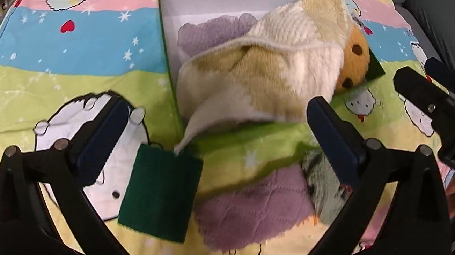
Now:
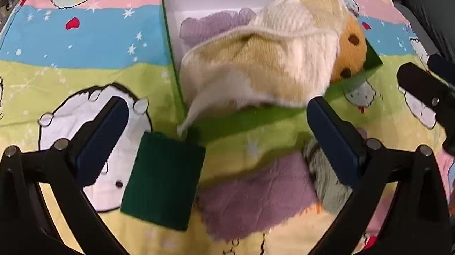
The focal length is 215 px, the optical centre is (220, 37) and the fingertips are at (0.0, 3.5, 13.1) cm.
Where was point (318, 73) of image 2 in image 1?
[321, 88]
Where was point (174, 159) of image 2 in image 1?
[171, 171]
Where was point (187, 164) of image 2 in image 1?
[184, 176]
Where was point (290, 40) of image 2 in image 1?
[293, 53]
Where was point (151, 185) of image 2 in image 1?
[148, 197]
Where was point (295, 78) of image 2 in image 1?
[296, 93]
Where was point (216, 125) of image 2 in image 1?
[214, 138]
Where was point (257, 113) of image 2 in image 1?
[256, 127]
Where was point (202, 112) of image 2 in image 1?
[199, 130]
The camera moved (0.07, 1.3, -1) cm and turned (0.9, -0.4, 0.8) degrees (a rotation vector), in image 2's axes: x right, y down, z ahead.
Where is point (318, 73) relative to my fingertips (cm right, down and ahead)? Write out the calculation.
Match in image 1: (321, 88)
Lens distortion: too large to triangulate
Depth by eye ~ 17.1 cm
Right of the camera ~ 8.6 cm
Down from the camera ~ 3.1 cm
From the fingertips = (right, down, depth) - fingertips = (8.6, 3.1, 17.1) - (0.0, 3.5, 13.1) = (8.6, -0.4, 4.0) cm
Would the fingertips close on that exact spot? no
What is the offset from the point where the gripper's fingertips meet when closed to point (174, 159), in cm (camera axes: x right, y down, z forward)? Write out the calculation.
Match in image 1: (171, 171)
Lens distortion: too large to triangulate
Depth by eye ~ 16.9 cm
Right of the camera ~ -4.1 cm
Down from the camera ~ 11.1 cm
From the fingertips = (right, down, depth) - fingertips = (-4.1, 11.1, 16.9) - (0.0, 3.5, 13.1) = (-4.1, 7.6, 3.8) cm
Would the fingertips close on that exact spot? no
